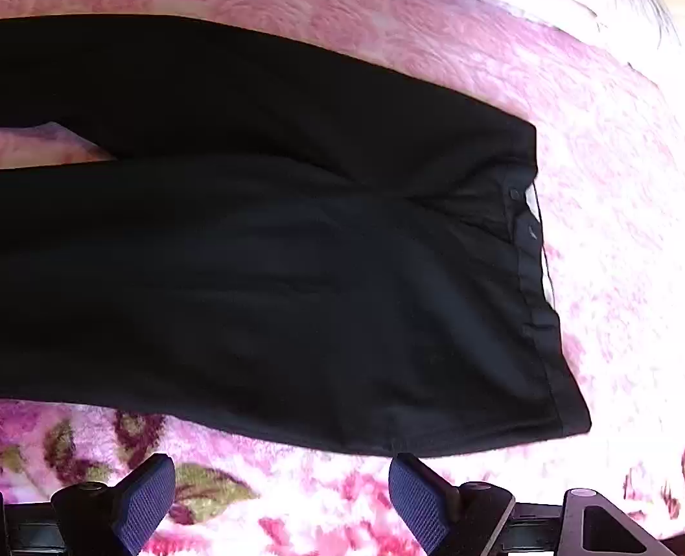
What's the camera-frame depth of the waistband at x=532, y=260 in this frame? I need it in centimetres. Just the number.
52.4
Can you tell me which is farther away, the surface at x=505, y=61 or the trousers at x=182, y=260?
surface at x=505, y=61
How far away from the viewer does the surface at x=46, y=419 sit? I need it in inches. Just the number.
12.4
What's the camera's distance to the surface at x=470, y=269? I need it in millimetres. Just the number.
484
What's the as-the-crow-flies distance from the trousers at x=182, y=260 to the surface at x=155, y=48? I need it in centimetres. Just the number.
27.1
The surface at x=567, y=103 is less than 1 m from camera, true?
yes
